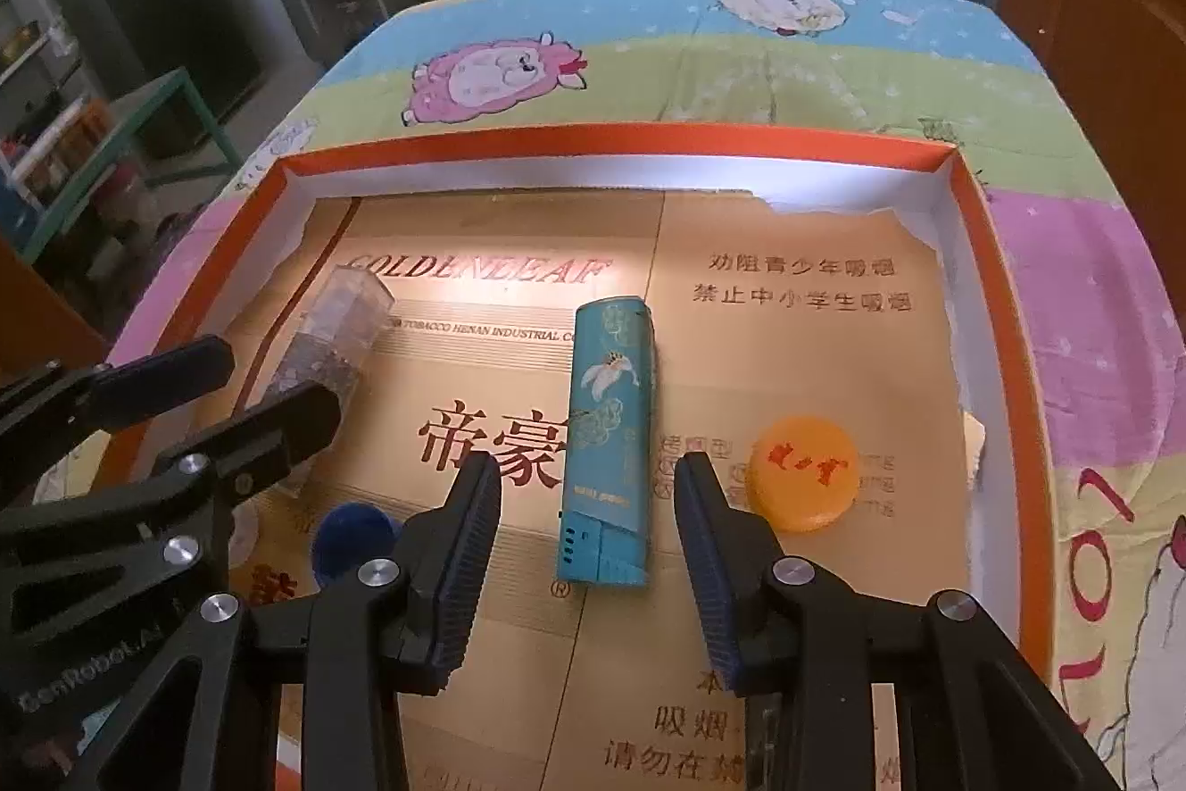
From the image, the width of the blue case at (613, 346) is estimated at 2 centimetres.
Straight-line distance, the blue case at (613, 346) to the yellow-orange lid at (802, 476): 6 centimetres.
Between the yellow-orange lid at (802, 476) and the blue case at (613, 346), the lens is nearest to the yellow-orange lid.
